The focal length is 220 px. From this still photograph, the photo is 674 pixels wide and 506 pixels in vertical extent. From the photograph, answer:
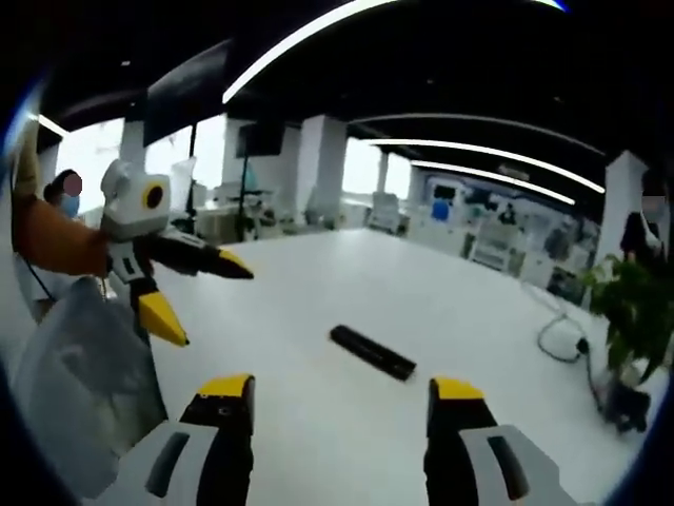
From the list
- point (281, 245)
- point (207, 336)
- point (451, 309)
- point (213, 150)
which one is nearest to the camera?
point (207, 336)

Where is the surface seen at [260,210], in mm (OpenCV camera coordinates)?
(-864, -639, 2342)

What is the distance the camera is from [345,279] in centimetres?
61.3

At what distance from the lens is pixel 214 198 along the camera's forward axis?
2470 millimetres

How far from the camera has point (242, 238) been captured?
2.076m

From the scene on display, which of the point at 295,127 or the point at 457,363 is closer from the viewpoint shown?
the point at 457,363

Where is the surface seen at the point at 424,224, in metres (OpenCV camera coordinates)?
(1.028, -0.511, 2.464)

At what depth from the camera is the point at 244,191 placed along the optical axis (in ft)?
6.017

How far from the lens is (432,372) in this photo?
0.315 metres

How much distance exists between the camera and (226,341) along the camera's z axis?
0.329 meters

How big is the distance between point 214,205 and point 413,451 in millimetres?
2553

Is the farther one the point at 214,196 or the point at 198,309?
the point at 214,196

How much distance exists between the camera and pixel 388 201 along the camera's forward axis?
2988 millimetres

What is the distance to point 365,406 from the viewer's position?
253mm

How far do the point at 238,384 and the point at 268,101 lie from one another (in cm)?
461.4

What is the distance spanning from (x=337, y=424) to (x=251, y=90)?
14.500 ft

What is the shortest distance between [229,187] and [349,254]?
2.461 m
